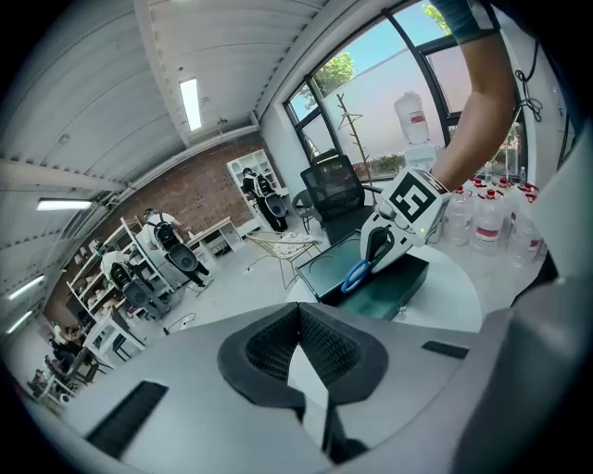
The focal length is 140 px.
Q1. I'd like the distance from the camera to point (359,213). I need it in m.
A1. 1.31

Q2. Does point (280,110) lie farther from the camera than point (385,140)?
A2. yep

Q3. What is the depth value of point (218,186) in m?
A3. 3.44

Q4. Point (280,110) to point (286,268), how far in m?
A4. 3.54

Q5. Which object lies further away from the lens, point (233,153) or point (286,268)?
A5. point (233,153)

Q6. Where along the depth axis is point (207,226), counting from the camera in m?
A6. 3.49

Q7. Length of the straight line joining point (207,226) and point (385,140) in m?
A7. 4.47

